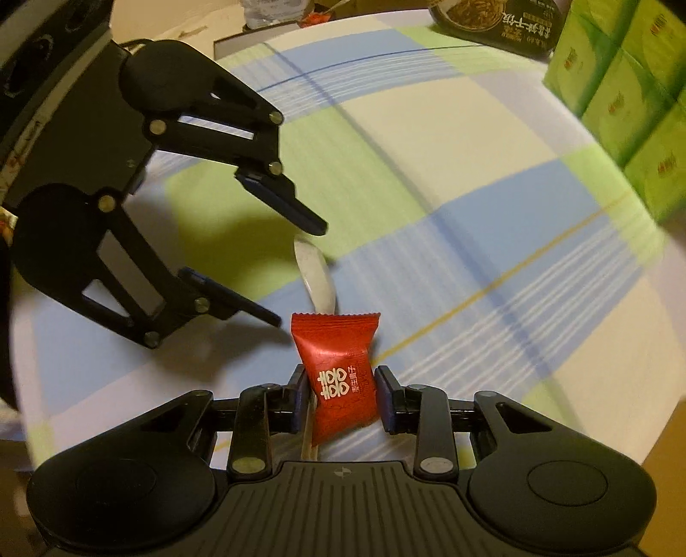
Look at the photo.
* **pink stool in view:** False.
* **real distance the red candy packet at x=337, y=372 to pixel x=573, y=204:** 25.7 cm.
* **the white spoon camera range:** 17.9 cm.
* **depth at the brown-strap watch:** Brown-strap watch not visible.
